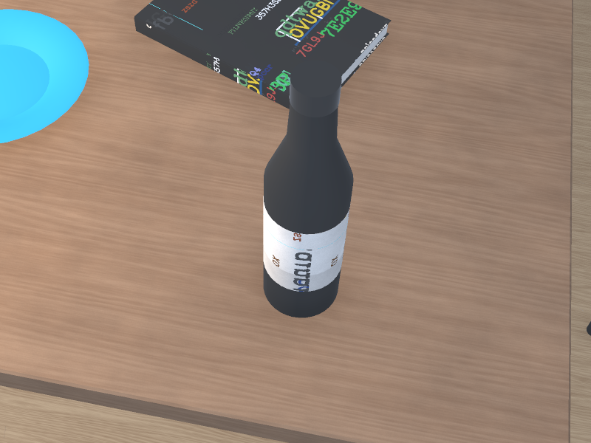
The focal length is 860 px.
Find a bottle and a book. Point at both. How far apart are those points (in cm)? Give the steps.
Bottle: pixel (306, 198), depth ≈ 54.9 cm
Book: pixel (265, 37), depth ≈ 82.3 cm
Difference across the image ≈ 16.6 cm
Depth difference = 82.3 - 54.9 = 27.4 cm
Distance = √(difference across the image² + depth difference²) = √(16.6² + 27.4²) = 32.0 cm
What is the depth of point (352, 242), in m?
0.711
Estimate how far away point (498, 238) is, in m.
0.718
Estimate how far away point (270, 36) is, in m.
0.824
